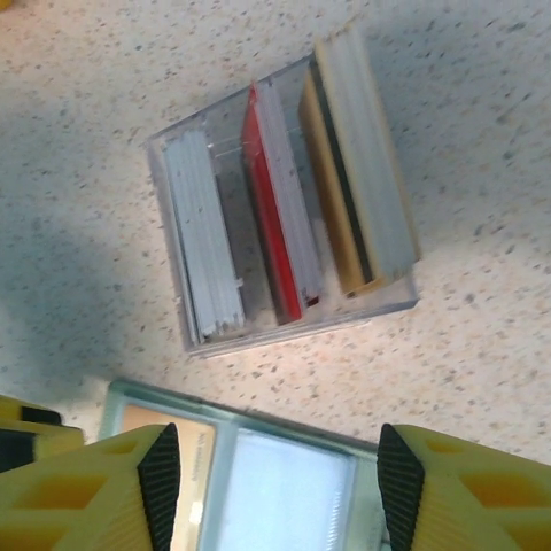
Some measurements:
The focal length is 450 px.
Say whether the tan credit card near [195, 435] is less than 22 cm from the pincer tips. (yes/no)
Yes.

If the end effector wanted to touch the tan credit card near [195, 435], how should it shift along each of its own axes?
Left: 4.2 cm, down: 10.3 cm, forward: 10.5 cm.

